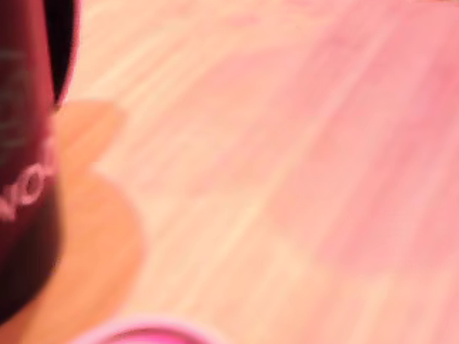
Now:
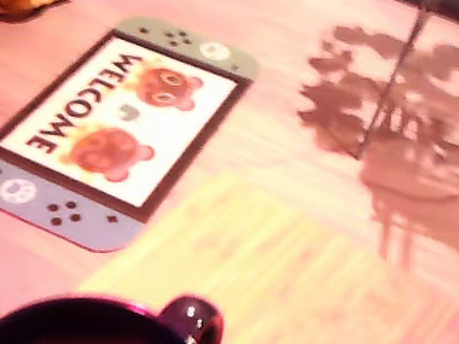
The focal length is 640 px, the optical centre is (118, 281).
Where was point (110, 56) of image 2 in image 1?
hidden
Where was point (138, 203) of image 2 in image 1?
hidden
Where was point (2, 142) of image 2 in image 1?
out of view
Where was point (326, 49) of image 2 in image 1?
hidden
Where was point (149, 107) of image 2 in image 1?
hidden
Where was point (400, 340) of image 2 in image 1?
[332, 29]
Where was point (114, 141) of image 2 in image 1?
hidden
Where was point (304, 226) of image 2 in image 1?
out of view
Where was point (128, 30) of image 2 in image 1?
hidden
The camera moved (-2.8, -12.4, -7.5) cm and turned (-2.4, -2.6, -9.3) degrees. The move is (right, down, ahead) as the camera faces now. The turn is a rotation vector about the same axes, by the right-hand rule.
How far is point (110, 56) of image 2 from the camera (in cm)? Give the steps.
Match in image 1: hidden, so can't triangulate
Depth ~ 181.3 cm
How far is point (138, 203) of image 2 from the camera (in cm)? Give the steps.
Match in image 1: hidden, so can't triangulate
Depth ~ 142.5 cm
